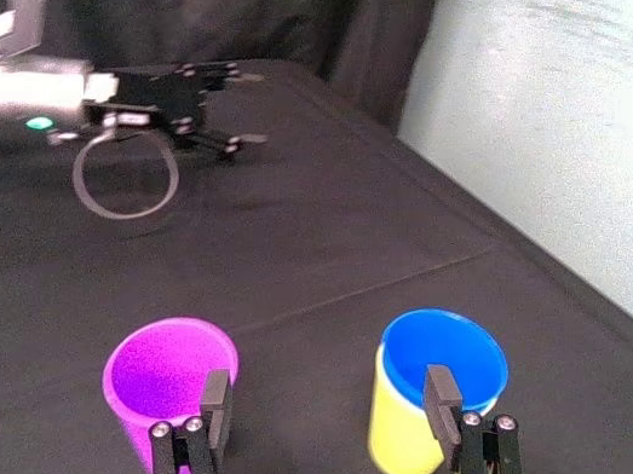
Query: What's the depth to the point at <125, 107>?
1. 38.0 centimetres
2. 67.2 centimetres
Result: 1. 38.0 centimetres
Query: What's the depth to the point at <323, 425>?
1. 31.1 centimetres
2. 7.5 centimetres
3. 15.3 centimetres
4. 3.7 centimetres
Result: 1. 31.1 centimetres
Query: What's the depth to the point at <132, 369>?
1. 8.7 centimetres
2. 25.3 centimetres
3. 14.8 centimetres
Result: 2. 25.3 centimetres
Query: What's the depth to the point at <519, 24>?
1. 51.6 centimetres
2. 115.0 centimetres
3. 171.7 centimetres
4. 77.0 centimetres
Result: 4. 77.0 centimetres
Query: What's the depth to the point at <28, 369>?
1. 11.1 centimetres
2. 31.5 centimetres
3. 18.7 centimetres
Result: 2. 31.5 centimetres
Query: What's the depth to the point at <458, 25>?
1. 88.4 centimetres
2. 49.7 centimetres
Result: 1. 88.4 centimetres
